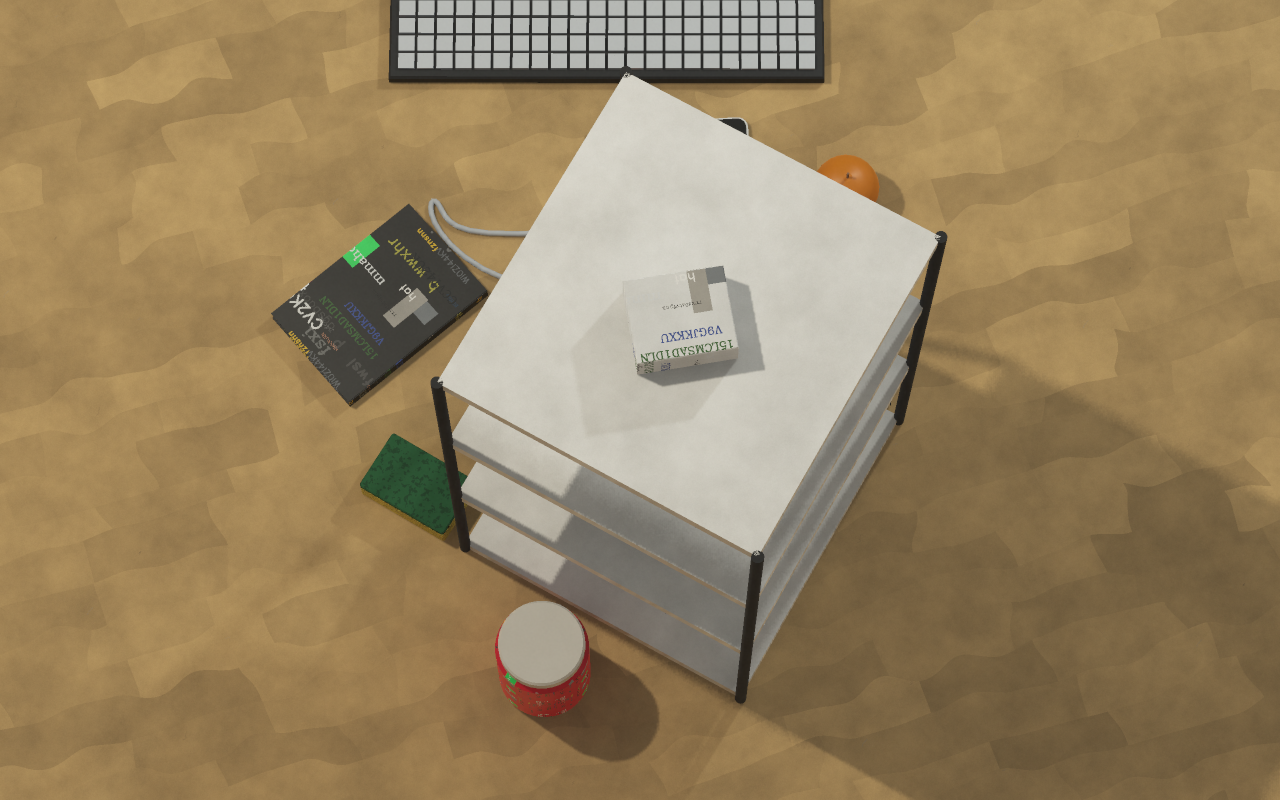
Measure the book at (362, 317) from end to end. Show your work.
True span ≈ 17.5 cm
Edges: (310, 360), (448, 248)
Span in pixels = √((448 − 310)² + (360 − 248)²) = 178 px
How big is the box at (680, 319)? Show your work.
True span ≈ 8.4 cm
Edges: (629, 328), (731, 311)
Span in pixels = √((731 − 629)² + (328 − 311)²) = 103 px
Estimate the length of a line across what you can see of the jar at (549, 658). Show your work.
True span ≈ 8.4 cm
Edges: (497, 661), (589, 656)
Span in pixels = √((589 − 497)² + (661 − 656)²) = 92 px
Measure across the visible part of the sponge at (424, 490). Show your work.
True span ≈ 8.8 cm
Edges: (374, 461), (452, 507)
Span in pixels = √((452 − 374)² + (507 − 461)²) = 91 px
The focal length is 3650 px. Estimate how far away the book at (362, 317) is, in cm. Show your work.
Distance from the camera = focal length × true span ÷ span in pixels = 3650 × 17.5 ÷ 178 = 358.8 cm
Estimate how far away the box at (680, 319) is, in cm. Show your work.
Distance from the camera = focal length × true span ÷ span in pixels = 3650 × 8.4 ÷ 103 = 297.7 cm
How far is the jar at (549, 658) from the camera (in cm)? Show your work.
Distance from the camera = focal length × true span ÷ span in pixels = 3650 × 8.4 ÷ 92 = 333.3 cm
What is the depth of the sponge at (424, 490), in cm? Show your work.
Distance from the camera = focal length × true span ÷ span in pixels = 3650 × 8.8 ÷ 91 = 353.0 cm
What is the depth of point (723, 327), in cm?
298.7
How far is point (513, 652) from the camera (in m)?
3.34
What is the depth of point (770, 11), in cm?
364.9
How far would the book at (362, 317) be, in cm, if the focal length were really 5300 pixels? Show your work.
Distance from the camera = focal length × true span ÷ span in pixels = 5300 × 17.5 ÷ 178 = 521.1 cm
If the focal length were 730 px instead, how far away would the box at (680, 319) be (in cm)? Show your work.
Distance from the camera = focal length × true span ÷ span in pixels = 730 × 8.4 ÷ 103 = 59.5 cm
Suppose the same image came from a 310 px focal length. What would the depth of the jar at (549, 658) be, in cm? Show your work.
Distance from the camera = focal length × true span ÷ span in pixels = 310 × 8.4 ÷ 92 = 28.3 cm
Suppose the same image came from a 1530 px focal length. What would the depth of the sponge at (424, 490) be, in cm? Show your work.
Distance from the camera = focal length × true span ÷ span in pixels = 1530 × 8.8 ÷ 91 = 148.0 cm
